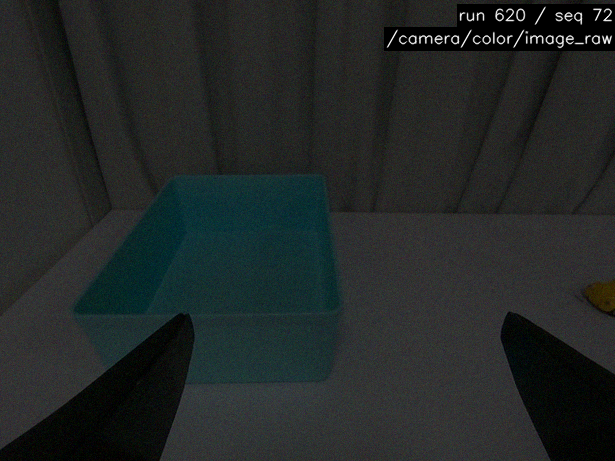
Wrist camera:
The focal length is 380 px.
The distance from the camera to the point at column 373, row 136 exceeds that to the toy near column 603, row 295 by 11.9 cm.
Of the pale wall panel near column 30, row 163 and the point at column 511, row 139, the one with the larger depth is the point at column 511, row 139.
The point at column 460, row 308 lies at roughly 49.6 cm from the camera.
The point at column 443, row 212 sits 70.6 cm from the camera.
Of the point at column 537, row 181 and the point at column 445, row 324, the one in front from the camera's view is the point at column 445, row 324.
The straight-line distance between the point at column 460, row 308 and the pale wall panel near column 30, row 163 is 60.9 cm.
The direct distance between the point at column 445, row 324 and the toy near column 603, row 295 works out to 21.0 cm.
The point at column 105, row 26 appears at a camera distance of 52.1 cm.
